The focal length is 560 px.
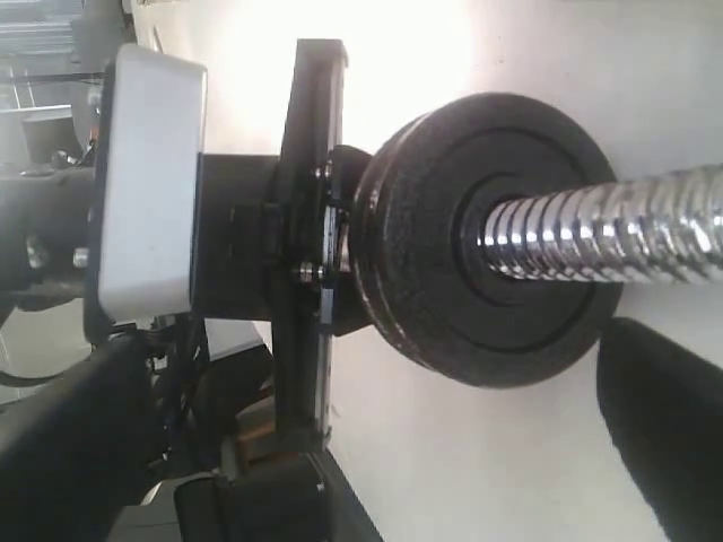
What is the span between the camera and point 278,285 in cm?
20.2

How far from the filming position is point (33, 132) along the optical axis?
3.59 metres

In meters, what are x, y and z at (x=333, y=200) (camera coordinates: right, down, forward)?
(-0.010, -0.017, 0.202)

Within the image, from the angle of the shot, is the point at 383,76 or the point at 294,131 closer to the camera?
the point at 294,131

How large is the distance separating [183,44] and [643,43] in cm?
104.8

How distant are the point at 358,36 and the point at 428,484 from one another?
0.993ft

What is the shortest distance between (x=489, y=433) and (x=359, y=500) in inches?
10.47

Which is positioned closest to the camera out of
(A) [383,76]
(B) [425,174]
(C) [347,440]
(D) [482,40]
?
(B) [425,174]

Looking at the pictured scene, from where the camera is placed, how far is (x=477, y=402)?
0.30 m

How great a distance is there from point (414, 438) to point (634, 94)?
277mm

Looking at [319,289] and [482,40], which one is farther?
[482,40]

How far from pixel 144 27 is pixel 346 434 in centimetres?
166.5

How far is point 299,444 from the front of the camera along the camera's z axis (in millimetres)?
216

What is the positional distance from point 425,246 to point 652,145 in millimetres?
88

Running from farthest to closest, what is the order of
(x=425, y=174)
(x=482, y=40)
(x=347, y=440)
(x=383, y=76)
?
(x=347, y=440)
(x=383, y=76)
(x=482, y=40)
(x=425, y=174)

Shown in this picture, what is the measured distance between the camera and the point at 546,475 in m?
0.26

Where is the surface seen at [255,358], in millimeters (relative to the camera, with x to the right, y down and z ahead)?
(-438, 465, 2341)

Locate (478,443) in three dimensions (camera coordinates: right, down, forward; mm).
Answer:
(66, 108, 310)

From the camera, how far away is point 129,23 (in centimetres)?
291.1

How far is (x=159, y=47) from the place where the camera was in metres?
1.48

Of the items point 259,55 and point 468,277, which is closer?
point 468,277

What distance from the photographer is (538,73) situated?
0.23 metres

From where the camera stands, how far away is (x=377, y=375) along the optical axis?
43.7 centimetres
